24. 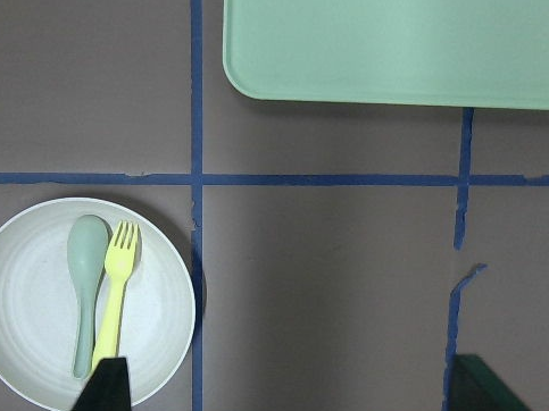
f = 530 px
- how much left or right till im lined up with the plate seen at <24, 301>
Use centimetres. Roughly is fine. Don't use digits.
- Twenty-three centimetres to the left.
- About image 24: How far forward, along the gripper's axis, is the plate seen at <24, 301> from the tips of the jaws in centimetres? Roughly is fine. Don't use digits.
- Thirty-two centimetres.
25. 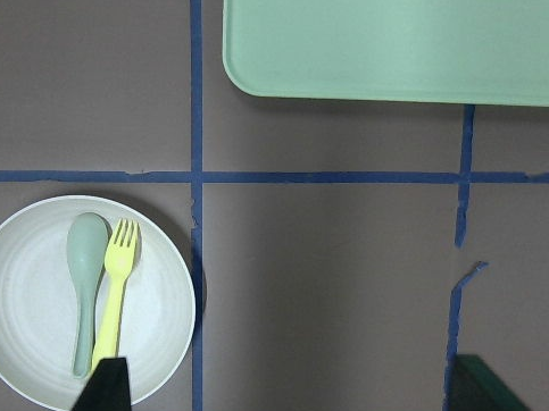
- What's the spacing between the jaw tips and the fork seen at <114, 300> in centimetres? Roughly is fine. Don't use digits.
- Thirty-four centimetres.
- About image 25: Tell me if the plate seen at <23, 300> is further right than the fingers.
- No.
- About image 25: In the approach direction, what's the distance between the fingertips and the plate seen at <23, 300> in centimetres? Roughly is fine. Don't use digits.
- Thirty-one centimetres.
